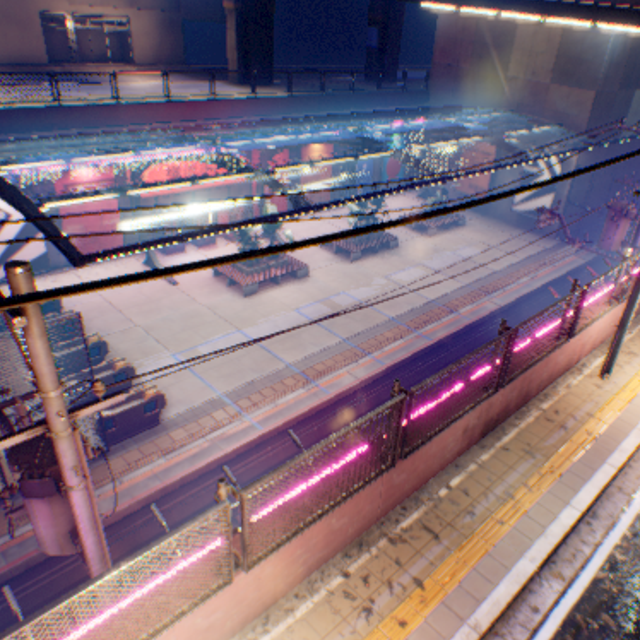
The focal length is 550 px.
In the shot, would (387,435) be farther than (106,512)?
No

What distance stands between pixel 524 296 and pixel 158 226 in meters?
19.4

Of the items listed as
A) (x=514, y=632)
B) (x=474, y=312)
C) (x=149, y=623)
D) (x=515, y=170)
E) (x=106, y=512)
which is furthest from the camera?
(x=515, y=170)

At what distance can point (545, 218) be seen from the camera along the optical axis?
67.2 ft

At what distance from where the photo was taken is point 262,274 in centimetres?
2695

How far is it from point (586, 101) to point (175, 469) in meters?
30.4

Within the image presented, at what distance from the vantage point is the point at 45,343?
5.64 meters

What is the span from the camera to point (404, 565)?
7025mm

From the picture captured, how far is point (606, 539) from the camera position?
765 cm

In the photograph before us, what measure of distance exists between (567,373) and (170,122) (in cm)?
2357

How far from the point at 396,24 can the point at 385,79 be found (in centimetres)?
425

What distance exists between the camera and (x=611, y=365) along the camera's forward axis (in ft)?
35.2

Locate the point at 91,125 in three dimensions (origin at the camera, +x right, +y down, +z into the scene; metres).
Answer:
(-9.88, -8.46, 25.78)

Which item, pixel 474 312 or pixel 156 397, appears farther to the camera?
pixel 474 312

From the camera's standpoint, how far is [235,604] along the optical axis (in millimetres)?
5940

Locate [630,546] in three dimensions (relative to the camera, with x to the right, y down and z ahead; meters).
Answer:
(4.63, 3.38, 7.55)

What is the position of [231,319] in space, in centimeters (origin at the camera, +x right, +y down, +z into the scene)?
(-370, 3, 2436)

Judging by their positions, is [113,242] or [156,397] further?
[113,242]

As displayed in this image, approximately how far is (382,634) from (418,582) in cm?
85

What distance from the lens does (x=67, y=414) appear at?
614 centimetres

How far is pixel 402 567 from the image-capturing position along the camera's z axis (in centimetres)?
700

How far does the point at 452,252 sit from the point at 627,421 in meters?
23.6

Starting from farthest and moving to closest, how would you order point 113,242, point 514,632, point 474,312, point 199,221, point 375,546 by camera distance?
point 199,221 → point 113,242 → point 474,312 → point 375,546 → point 514,632
